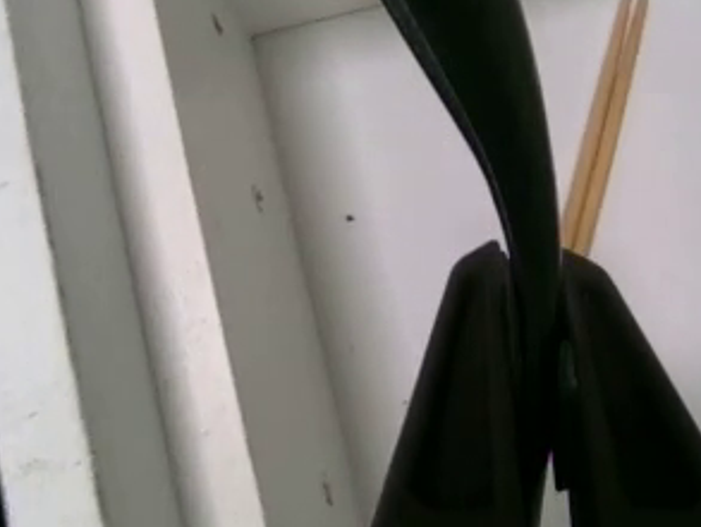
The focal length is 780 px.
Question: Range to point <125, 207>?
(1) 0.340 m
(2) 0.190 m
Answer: (2) 0.190 m

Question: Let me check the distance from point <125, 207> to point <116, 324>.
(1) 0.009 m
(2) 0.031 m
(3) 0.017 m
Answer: (2) 0.031 m

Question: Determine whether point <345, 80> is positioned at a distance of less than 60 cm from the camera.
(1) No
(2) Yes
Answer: (2) Yes

